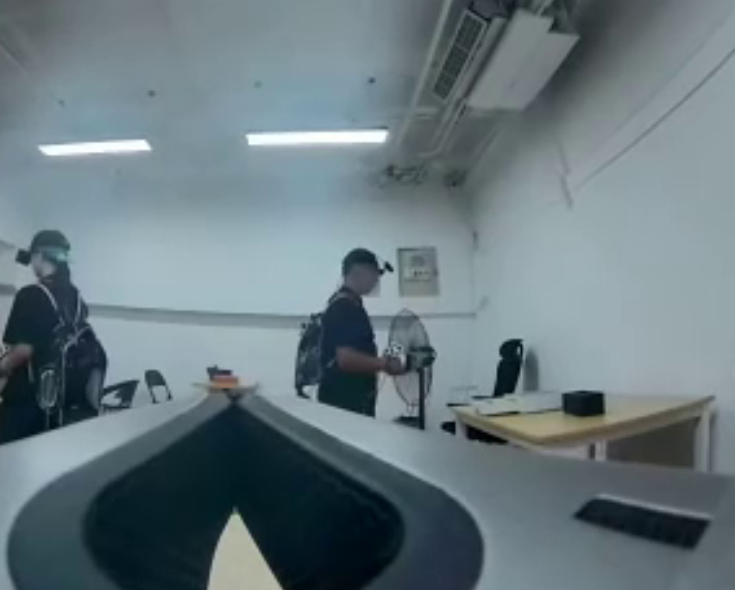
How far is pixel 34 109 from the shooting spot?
2786mm

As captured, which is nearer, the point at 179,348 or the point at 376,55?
the point at 376,55

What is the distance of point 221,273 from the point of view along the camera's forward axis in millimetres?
4339

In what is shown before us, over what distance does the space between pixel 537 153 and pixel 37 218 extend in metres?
5.97

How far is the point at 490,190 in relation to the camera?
4.21 metres

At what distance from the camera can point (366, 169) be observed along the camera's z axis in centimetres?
466.3

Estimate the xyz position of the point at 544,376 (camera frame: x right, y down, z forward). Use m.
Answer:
(1.529, 0.723, 3.497)

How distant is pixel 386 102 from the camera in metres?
3.64

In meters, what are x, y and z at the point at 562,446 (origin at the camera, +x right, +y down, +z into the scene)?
(0.766, 0.594, 1.543)

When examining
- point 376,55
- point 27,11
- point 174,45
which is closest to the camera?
point 27,11

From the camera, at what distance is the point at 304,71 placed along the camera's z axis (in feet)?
10.00

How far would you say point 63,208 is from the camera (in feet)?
13.15

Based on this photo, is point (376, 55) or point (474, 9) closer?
point (474, 9)

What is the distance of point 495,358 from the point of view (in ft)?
14.17

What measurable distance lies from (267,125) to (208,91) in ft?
2.66

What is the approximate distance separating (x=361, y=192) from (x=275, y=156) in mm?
1133

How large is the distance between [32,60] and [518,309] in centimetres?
516.4

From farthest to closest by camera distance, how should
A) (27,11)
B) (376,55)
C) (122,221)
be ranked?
(122,221), (376,55), (27,11)

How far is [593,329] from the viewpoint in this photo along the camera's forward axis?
289.7 cm

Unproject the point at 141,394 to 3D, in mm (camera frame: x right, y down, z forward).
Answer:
(-2548, 1300, 4100)

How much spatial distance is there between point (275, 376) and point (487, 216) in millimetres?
2951

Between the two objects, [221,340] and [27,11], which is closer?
[27,11]

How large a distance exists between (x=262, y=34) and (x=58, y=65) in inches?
78.15
